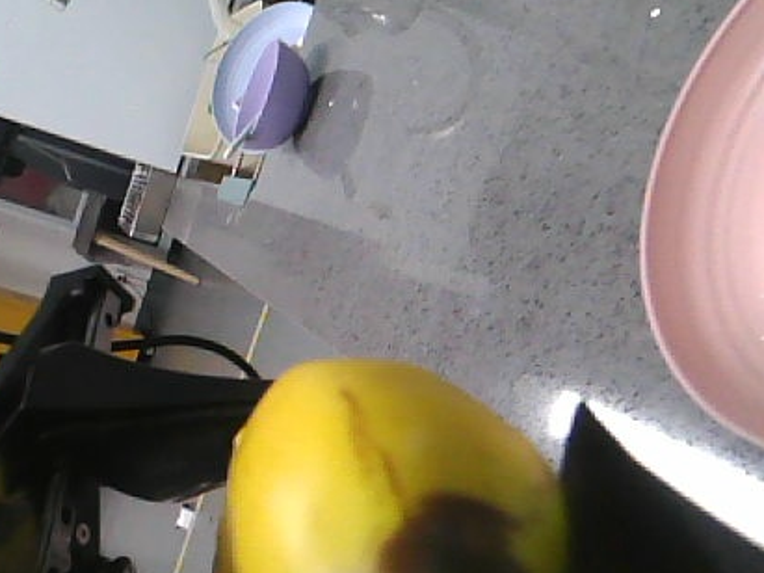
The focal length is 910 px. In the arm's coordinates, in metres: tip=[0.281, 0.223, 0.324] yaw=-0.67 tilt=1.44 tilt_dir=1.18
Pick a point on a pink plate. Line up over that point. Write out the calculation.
Pink plate: pixel (753, 227)
Where the gripper would land: (290, 512)
Error right in the picture ≈ -0.024 m (as if seen from straight overhead; perspective puts the point's pixel right of the landing spot)
Error up in the picture ≈ 0.208 m
Picture right, in the arm's axes = (cos(yaw), sin(yaw)) = (cos(-0.67), sin(-0.67)) = (0.784, -0.621)
Picture up, in the arm's axes = (-sin(yaw), cos(yaw)) = (0.621, 0.784)
Move = error right * picture right + error up * picture up = -0.024 * (0.784, -0.621) + 0.208 * (0.621, 0.784) = (0.110, 0.178) m
New position = tip + move = (0.281, 0.223) + (0.110, 0.178) = (0.391, 0.401) m
Length of the move = sqrt(0.110^2 + 0.178^2) = 0.209 m
Lined up already (within 0.02 m)? 0.209 >= 0.02, so no
